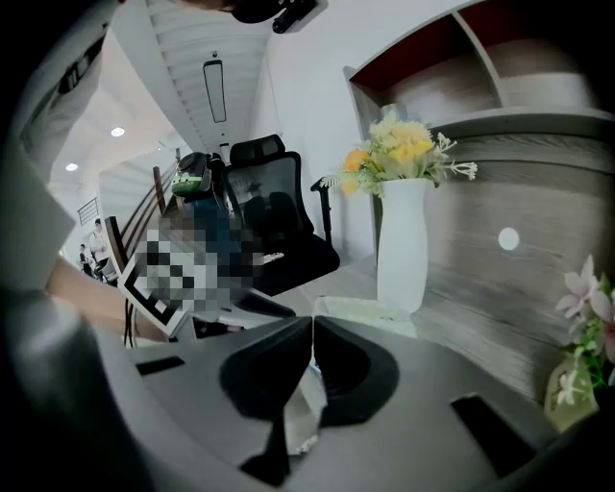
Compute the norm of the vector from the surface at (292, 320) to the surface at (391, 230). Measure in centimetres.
19.8 cm

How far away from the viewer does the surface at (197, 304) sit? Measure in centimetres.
10.4 cm

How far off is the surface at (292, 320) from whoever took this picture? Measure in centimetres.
9.3 cm

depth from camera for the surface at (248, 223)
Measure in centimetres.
84.2 cm

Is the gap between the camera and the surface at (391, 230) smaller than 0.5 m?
yes

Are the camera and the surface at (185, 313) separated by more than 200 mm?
no

